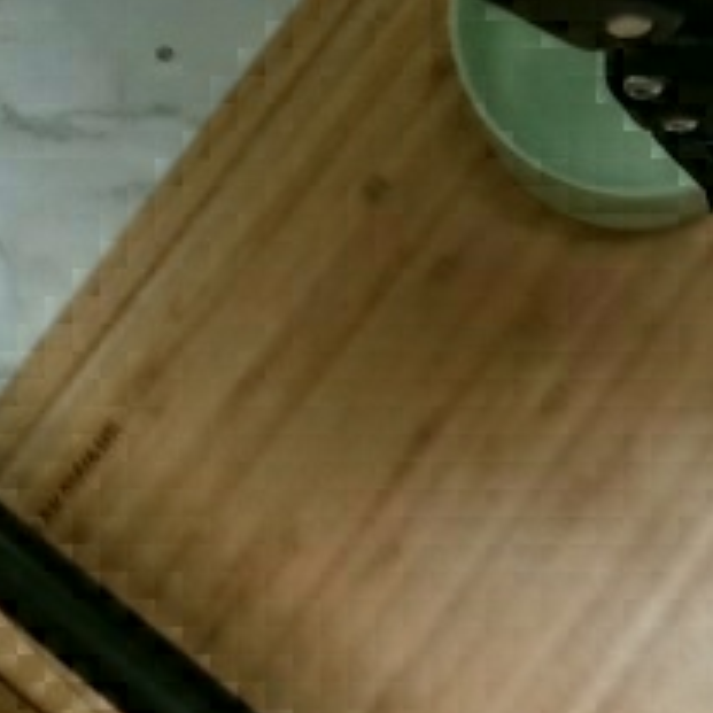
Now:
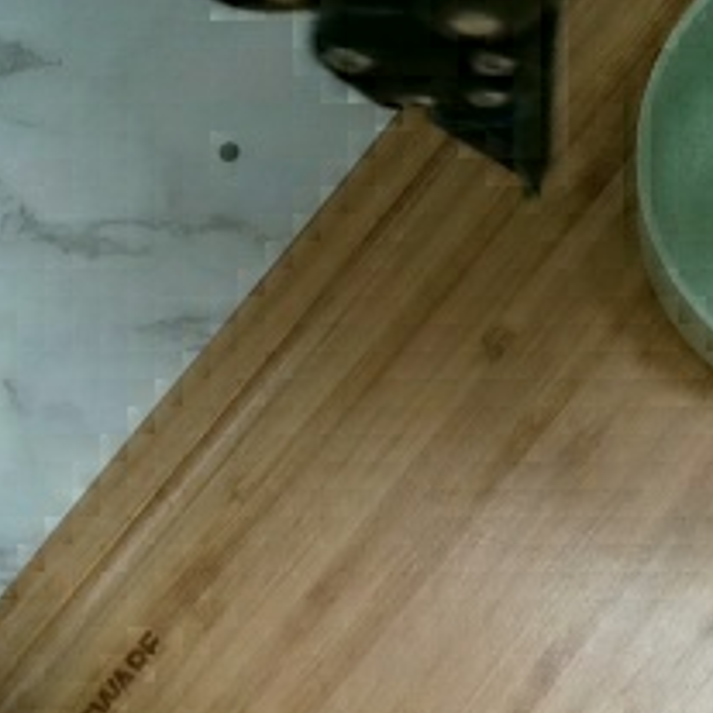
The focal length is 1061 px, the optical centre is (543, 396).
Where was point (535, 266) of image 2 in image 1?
[405, 131]
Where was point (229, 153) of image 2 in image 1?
[164, 54]
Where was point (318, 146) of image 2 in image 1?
[236, 46]
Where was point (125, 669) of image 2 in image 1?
[93, 449]
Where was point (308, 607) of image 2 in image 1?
[233, 398]
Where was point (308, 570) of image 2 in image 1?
[232, 370]
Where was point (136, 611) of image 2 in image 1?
[100, 405]
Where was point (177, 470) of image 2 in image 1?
[129, 297]
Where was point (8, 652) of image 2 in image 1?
[3, 439]
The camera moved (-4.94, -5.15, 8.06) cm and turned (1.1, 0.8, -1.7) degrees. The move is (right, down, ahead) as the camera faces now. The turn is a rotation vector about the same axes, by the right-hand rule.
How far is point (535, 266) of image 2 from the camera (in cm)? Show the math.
In image 1: (405, 131)
Lens distortion: small
With the camera's turn undone = (405, 131) rotated by (-1.1, -0.8, 1.7) degrees = (398, 148)
Shift in x = 398 - 535 = -137 px
Pixels from centre = 398 - 543 = -145 px
Depth = (focal length * move right - pixels from centre * move ahead) / shift = (1061 * (-4.94) - (-145) * 8.06) / (-137) = (-5241.34 - (-1168.7)) / (-137) = -4072.64 / (-137) = 29.7 cm
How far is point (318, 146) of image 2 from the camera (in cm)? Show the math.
In image 1: (236, 46)
Lens distortion: small
With the camera's turn undone = (236, 46) rotated by (-1.1, -0.8, 1.7) degrees = (232, 58)
Shift in y = 58 - 146 = -88 px
Pixels from centre = 58 - 396 = -338 px
Depth = (focal length * move down - pixels from centre * move ahead) / shift = (1061 * (-5.15) - (-338) * 8.06) / (-88) = (-5464.15 - (-2724.28)) / (-88) = -2739.87 / (-88) = 31.1 cm
